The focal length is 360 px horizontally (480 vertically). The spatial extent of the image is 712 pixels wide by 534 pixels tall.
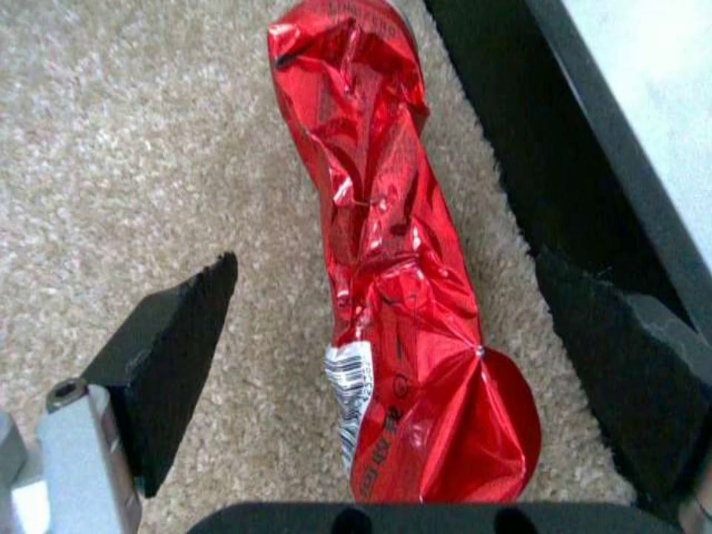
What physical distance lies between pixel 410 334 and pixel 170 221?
10.7 centimetres

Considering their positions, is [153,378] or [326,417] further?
[326,417]

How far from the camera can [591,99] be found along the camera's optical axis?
110 mm

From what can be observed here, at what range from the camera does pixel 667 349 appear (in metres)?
0.075

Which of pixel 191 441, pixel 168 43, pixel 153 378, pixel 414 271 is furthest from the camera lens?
pixel 168 43

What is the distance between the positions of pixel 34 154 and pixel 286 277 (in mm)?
118

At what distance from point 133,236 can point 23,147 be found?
0.201 ft

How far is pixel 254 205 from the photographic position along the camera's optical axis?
14.7 cm

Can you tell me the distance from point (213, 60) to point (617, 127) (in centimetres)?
16.0

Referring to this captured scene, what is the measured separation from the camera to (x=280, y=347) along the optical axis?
0.438 feet

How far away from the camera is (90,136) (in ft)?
0.507

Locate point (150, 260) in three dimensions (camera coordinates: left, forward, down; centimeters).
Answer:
(8.3, 14.2, -0.4)

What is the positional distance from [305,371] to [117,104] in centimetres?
12.5

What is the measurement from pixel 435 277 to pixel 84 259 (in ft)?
0.450

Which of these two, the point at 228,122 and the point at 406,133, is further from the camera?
the point at 228,122

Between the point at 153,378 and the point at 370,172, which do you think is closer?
the point at 153,378

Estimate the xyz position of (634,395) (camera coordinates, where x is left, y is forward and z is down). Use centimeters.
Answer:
(-6.3, 8.3, 2.1)

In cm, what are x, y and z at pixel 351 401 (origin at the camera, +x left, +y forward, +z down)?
(0.2, 10.2, 2.7)

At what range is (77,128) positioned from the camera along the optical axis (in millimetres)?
155

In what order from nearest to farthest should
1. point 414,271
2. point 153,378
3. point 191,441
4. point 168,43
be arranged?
point 153,378, point 414,271, point 191,441, point 168,43

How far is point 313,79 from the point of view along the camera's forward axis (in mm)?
113

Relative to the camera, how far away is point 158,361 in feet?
0.257

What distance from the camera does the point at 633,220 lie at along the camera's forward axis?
0.105 metres
